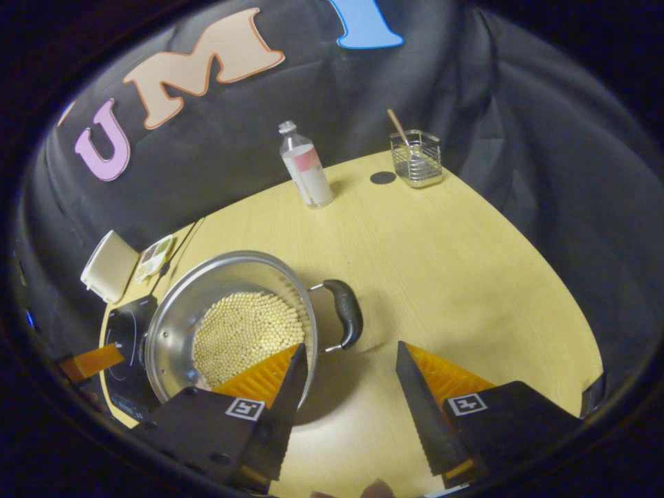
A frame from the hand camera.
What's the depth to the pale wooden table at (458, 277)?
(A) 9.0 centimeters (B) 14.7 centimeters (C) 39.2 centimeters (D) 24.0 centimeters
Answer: D
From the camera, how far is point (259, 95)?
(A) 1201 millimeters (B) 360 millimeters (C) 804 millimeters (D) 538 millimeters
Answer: B
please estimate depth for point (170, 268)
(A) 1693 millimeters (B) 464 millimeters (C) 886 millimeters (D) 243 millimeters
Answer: B
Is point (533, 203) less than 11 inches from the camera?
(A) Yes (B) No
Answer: B
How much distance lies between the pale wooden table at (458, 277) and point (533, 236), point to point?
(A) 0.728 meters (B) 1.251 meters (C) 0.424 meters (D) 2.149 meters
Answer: A
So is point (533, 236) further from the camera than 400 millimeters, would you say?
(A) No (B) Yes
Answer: B
